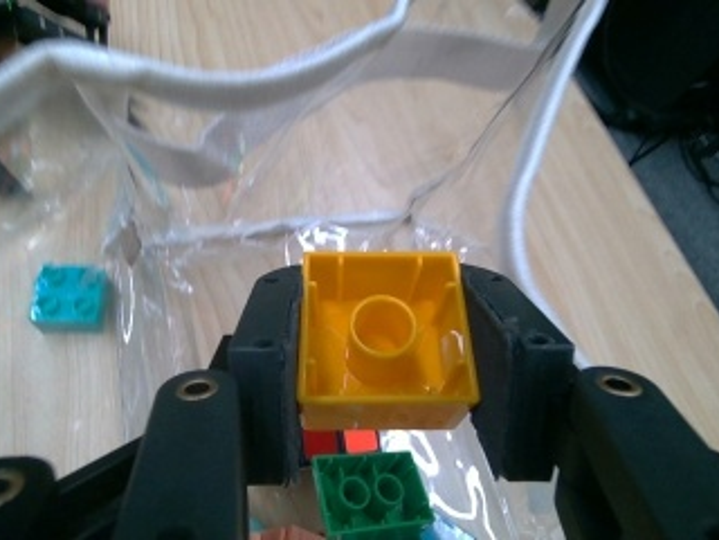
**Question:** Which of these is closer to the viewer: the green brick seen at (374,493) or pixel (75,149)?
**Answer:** The green brick seen at (374,493).

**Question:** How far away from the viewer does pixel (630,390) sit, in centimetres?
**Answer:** 6.9 centimetres.

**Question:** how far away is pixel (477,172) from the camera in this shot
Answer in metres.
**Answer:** 0.397 metres.

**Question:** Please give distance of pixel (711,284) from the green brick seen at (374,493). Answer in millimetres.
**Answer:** 1502 millimetres.

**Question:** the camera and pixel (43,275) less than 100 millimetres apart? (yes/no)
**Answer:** No.

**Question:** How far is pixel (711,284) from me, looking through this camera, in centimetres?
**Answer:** 136.2 centimetres.

